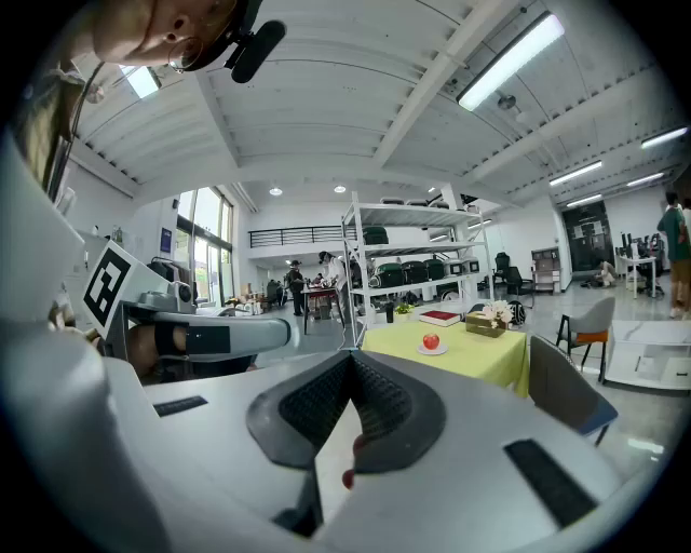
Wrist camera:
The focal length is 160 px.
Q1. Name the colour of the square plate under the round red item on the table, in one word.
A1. White

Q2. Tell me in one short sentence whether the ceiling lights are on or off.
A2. The ceiling lights are on.

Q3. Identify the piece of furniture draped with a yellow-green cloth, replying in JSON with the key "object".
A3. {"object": "table"}

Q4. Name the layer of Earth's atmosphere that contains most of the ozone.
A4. The stratosphere

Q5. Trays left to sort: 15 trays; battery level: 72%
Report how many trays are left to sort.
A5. 15 trays

Q6. distance camera the book at (441, 319)
A6. 1.03 m

